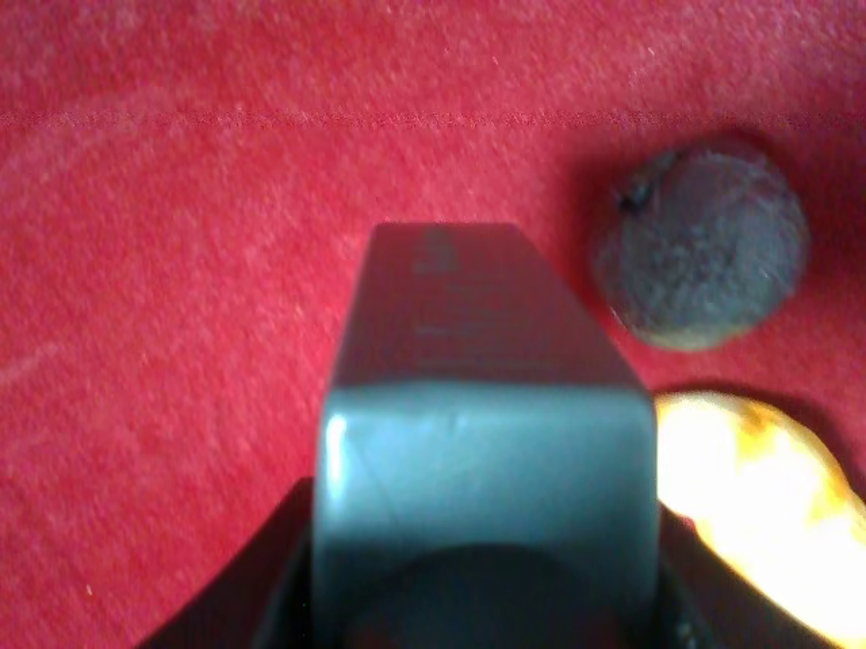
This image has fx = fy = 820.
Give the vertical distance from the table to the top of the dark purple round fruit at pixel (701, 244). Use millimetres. 58
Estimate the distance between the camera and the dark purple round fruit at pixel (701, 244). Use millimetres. 213
